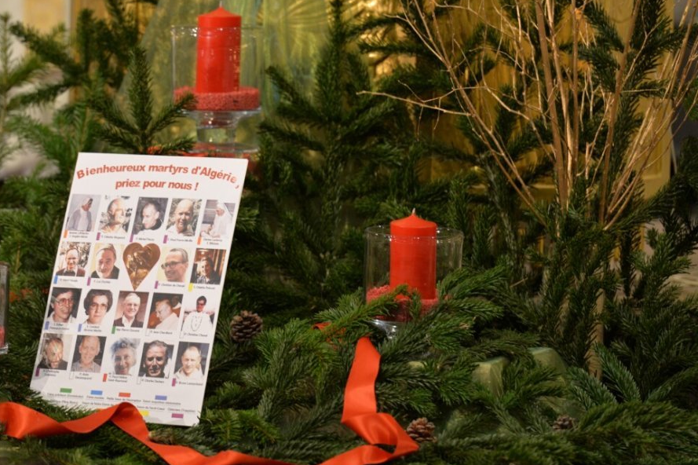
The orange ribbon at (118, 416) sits 80.1 in from the camera.
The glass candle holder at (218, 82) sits 91.2 in from the camera.
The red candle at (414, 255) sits 83.2 in from the camera.
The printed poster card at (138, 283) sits 84.0 in from the camera.
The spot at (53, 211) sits 94.6 in from the camera.
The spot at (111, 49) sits 109.6 in from the camera.
